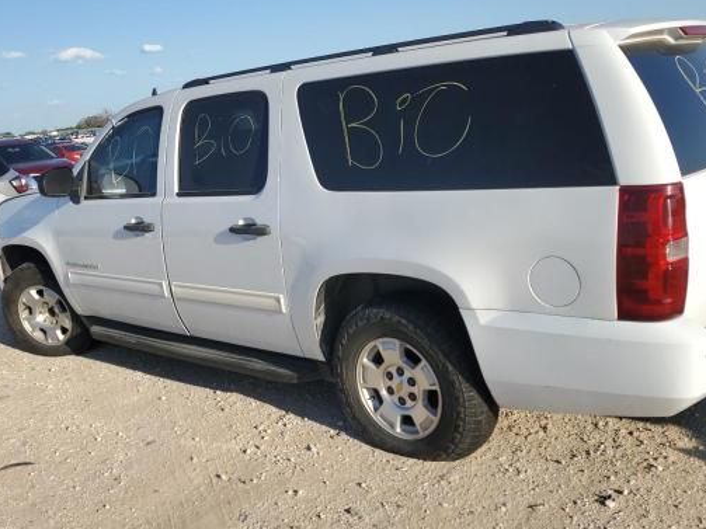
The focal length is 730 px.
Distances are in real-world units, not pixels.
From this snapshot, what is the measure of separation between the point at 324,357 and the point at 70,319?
2.62 m

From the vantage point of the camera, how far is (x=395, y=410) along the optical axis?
3.55m

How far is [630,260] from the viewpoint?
8.62 feet

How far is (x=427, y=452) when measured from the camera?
345 cm

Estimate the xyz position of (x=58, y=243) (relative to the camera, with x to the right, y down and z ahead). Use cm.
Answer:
(-205, -15, 514)

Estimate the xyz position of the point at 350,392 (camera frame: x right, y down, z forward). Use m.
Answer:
(-0.01, 0.63, 3.63)

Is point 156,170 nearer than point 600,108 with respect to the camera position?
No

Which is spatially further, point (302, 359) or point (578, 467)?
point (302, 359)

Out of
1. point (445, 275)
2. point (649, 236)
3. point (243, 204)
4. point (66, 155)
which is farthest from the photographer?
point (66, 155)

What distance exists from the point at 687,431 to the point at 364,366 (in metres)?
1.58

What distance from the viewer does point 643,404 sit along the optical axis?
2.78 meters

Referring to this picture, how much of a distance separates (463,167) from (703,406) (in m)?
1.85

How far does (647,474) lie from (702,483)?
221mm

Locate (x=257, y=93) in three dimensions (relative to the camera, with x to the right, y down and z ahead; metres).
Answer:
(-0.50, -0.91, 3.87)

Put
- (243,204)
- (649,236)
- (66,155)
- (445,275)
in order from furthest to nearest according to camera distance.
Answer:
(66,155) > (243,204) > (445,275) > (649,236)

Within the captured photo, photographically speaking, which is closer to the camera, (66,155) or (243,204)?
(243,204)

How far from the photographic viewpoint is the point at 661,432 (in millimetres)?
3498

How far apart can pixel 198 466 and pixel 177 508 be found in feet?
1.23

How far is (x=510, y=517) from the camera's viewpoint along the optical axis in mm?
3004

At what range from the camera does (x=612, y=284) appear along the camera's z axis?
2682 mm

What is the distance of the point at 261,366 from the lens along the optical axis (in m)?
4.00

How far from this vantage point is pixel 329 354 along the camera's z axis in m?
3.78

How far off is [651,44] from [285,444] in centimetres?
261
